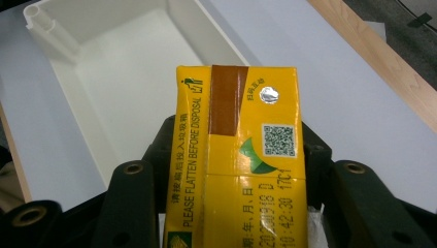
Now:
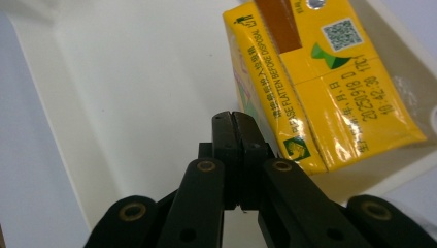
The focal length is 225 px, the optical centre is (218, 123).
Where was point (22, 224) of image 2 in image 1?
[49, 198]
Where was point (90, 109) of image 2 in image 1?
[101, 119]
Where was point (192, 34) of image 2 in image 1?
[170, 76]
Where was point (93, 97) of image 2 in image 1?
[104, 112]
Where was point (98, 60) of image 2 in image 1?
[107, 89]
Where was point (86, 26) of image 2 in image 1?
[98, 67]
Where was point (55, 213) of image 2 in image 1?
[75, 188]
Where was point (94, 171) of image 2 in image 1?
[107, 157]
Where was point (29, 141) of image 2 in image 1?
[54, 141]
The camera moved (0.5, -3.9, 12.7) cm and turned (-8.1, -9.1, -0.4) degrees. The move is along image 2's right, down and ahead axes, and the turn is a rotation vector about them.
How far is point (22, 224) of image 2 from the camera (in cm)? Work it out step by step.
In image 1: (49, 198)
Lens distortion: small
Without the rotation = (49, 198) rotated by (8.1, 9.1, 0.4) degrees = (103, 158)
Parallax in x = 103 - 22 = 81 px
Pixels from centre = 103 - 218 = -115 px
Depth = (focal length * move right - pixels from centre * move ahead) / parallax = (225 * 0.5 - (-115) * 12.7) / 81 = (112.5 - (-1460.5)) / 81 = 1573 / 81 = 19.4 cm
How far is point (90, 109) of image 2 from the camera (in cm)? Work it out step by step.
In image 1: (101, 119)
Lens distortion: small
Without the rotation = (101, 119) rotated by (8.1, 9.1, 0.4) degrees = (142, 87)
Parallax in x = 142 - 90 = 52 px
Pixels from centre = 142 - 218 = -76 px
Depth = (focal length * move right - pixels from centre * move ahead) / parallax = (225 * 0.5 - (-76) * 12.7) / 52 = (112.5 - (-965.2)) / 52 = 1077.7 / 52 = 20.7 cm
